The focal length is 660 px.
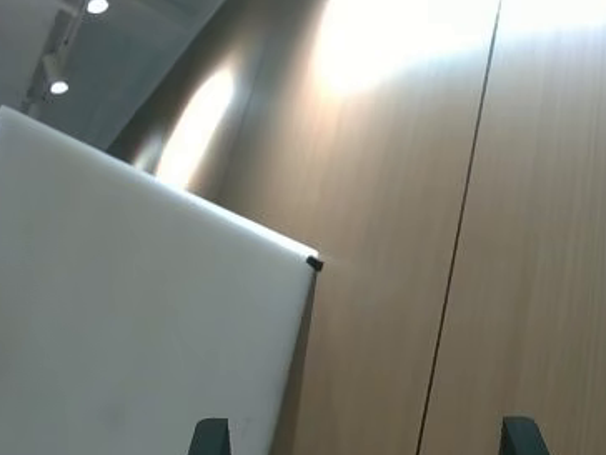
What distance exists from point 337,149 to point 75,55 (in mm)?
2824

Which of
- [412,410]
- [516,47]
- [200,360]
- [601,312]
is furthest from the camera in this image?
[200,360]

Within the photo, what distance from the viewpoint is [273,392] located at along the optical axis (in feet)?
3.237

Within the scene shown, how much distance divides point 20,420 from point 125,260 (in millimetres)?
250

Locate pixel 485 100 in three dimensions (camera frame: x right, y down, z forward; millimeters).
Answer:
(238, -164, 864)

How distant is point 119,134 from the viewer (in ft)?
13.858

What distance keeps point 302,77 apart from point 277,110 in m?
0.114

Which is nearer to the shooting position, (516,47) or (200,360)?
(516,47)

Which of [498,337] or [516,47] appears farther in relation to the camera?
[516,47]

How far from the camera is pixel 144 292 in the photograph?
0.927 meters

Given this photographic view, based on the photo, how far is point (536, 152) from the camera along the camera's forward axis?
733 millimetres

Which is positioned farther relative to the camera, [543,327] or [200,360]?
[200,360]

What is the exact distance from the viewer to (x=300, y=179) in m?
1.335

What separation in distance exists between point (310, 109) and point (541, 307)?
2.930ft

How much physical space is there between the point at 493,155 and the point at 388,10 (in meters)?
0.564

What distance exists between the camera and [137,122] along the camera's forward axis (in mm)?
3888

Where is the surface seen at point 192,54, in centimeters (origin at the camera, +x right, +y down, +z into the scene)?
(-49.7, -77.5, 305.3)

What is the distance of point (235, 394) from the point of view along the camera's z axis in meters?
0.958

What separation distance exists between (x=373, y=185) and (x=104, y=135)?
3532 millimetres

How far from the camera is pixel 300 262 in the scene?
41.87 inches

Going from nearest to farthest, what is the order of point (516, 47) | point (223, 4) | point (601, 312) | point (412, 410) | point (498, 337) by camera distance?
point (601, 312), point (498, 337), point (412, 410), point (516, 47), point (223, 4)

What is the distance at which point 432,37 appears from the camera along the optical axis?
1076 millimetres

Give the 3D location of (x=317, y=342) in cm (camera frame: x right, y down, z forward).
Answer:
(2.2, 17.9, 100.6)
